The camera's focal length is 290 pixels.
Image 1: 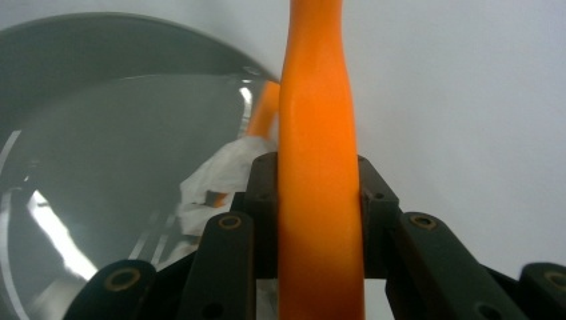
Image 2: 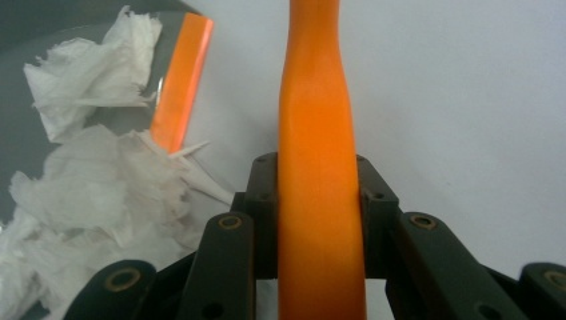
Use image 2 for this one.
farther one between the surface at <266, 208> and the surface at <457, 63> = the surface at <457, 63>
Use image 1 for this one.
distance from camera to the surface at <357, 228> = 7.7 centimeters
